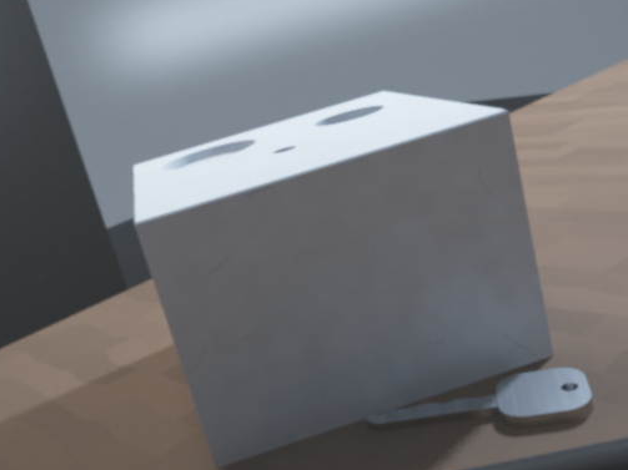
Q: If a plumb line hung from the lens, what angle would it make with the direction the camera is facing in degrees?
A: 75
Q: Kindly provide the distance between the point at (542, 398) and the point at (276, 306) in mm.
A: 66
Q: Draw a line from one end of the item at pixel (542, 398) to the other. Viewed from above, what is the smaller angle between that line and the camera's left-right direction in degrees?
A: 8
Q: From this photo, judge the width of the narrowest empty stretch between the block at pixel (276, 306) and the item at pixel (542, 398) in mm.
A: 5
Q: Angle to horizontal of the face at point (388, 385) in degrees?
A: 90
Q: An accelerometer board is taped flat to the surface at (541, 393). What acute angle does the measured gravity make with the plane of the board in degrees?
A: 90
